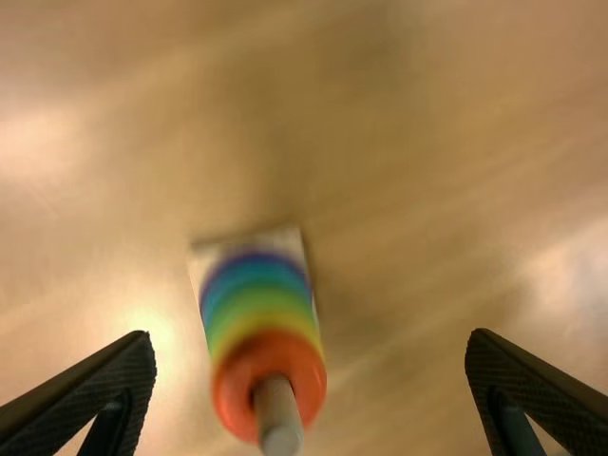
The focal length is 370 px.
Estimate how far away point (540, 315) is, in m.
0.346
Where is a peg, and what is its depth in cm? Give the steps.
Position in the image: (277, 418)
Edges: (256, 419), (299, 413)
Size in the image = √((299 − 256)² + (419 − 413)²) = 43 px
Actual size ≈ 1.4 cm
Depth = focal length × actual size / size in the image = 370 × 1.4 / 43 = 12.0 cm
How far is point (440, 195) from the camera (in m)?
0.317
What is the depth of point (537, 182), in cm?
33.5
